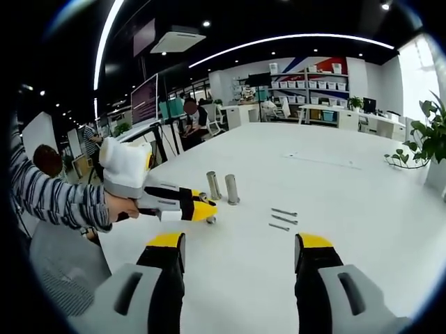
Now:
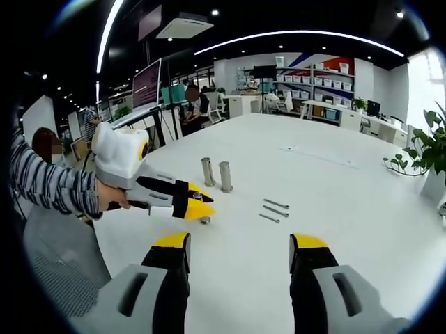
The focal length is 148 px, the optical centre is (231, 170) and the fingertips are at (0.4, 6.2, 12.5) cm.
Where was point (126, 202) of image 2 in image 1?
[137, 210]
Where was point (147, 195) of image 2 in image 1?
[156, 202]
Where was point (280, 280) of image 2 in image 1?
[285, 283]
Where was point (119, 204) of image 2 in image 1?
[128, 215]
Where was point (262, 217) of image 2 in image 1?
[271, 226]
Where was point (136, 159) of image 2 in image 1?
[144, 170]
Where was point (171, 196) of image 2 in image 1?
[178, 201]
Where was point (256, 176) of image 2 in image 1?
[262, 186]
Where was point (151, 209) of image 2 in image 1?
[162, 214]
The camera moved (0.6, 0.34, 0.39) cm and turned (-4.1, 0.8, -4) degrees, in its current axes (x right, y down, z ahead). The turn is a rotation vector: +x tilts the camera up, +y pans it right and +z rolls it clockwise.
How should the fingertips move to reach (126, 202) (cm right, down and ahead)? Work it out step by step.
Match in image 1: (137, 210)
Lens distortion: too large to triangulate
Depth ≈ 15.7 cm
Right of the camera ≈ -14.0 cm
Down from the camera ≈ 4.3 cm
From the fingertips = (right, down, depth) − fingertips = (-14.0, 4.3, 15.7) − (0.4, 6.2, 12.5) = (-14.4, -1.9, 3.2) cm
Between the fingers? no
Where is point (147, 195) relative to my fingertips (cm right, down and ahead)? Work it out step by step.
Match in image 1: (156, 202)
Lens distortion: too large to triangulate
Depth ≈ 16.5 cm
Right of the camera ≈ -10.8 cm
Down from the camera ≈ 3.2 cm
From the fingertips = (right, down, depth) − fingertips = (-10.8, 3.2, 16.5) − (0.4, 6.2, 12.5) = (-11.2, -3.0, 4.0) cm
Between the fingers? no
